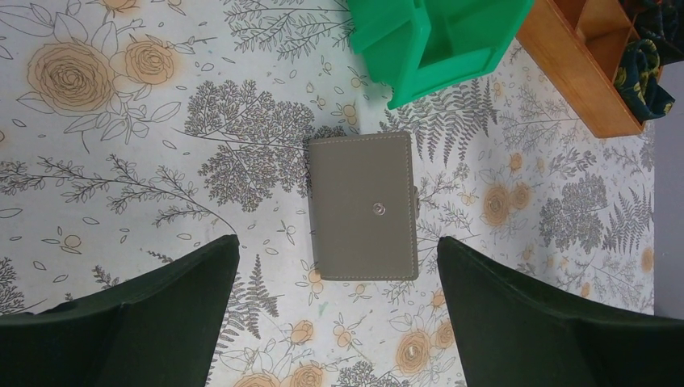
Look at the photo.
- I need to know if the point at x=639, y=49 is closer than 20 centimeters to the camera. Write 1 for yes and 0 for no.
- 0
- Give me the range from the camera to the point at x=62, y=195.
- Approximately 19.5 centimeters
- Distance from camera: which is greater, the point at x=446, y=363 or the point at x=614, y=101?
- The point at x=614, y=101
- Is the point at x=40, y=202 nearer to the point the photo was taken from than the point at x=493, y=246? Write 1 for yes and 0 for no.
- 1
- Report the depth value at the point at x=379, y=141.
- Approximately 24.1 centimeters
